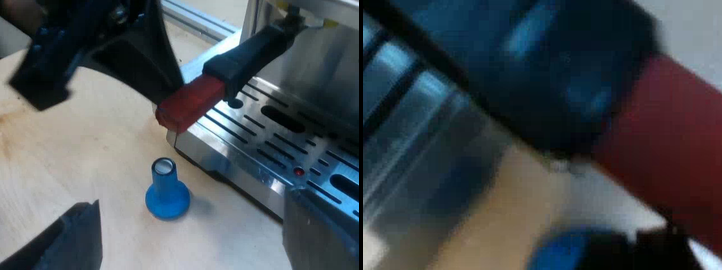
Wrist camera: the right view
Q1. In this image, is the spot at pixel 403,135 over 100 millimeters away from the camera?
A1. yes

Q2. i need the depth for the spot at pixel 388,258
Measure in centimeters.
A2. 30.0 centimeters

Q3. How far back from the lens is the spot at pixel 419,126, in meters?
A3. 0.255 meters

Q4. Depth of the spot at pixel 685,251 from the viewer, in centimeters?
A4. 10.3 centimeters

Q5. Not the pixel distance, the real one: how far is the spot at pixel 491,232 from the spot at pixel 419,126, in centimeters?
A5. 6.4 centimeters

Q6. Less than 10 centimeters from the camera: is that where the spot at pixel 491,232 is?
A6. no

